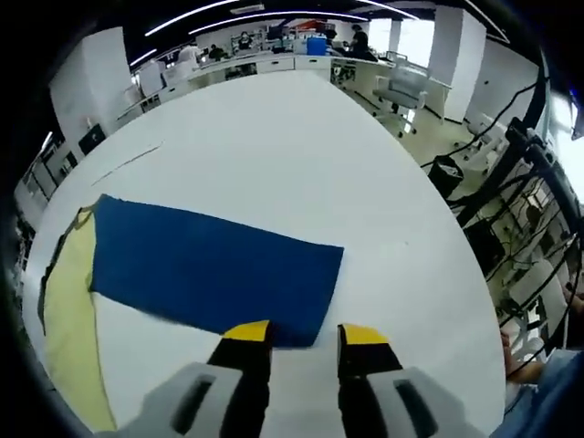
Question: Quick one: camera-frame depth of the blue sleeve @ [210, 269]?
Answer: about 15.4 centimetres

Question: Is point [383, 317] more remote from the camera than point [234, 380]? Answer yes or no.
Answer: yes

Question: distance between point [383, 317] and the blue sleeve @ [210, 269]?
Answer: about 15.2 centimetres

